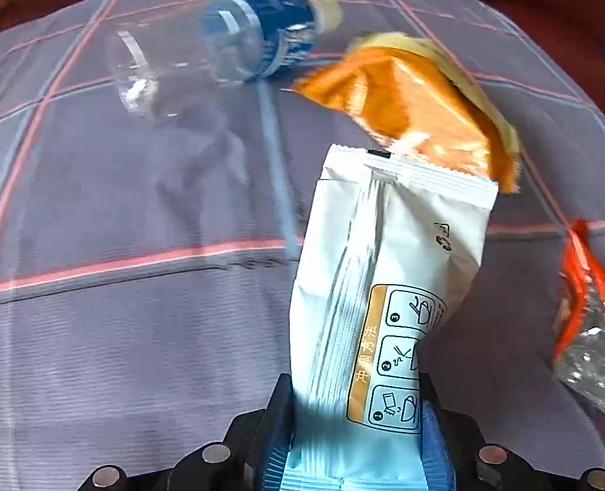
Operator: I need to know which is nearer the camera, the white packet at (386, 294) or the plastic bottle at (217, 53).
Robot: white packet
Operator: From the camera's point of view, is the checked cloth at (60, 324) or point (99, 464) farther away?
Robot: checked cloth at (60, 324)
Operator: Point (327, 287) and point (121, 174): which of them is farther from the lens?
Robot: point (121, 174)
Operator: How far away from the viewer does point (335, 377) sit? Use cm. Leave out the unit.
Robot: 10.3
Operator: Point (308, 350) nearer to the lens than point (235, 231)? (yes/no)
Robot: yes
